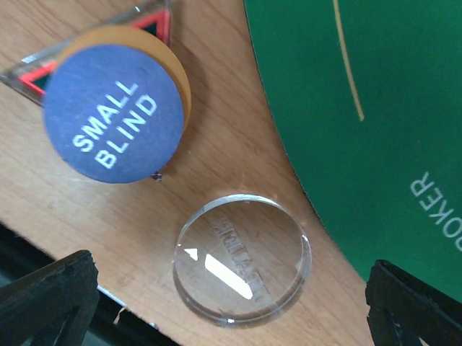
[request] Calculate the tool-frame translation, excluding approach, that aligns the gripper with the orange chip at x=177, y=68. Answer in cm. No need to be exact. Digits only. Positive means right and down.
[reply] -2, -6
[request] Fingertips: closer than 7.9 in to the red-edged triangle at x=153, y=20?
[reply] Yes.
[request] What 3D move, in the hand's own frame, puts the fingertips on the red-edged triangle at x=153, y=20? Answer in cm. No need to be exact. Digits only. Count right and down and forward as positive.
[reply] -3, -7, 5
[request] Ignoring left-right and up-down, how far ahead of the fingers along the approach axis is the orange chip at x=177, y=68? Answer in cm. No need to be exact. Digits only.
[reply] 3
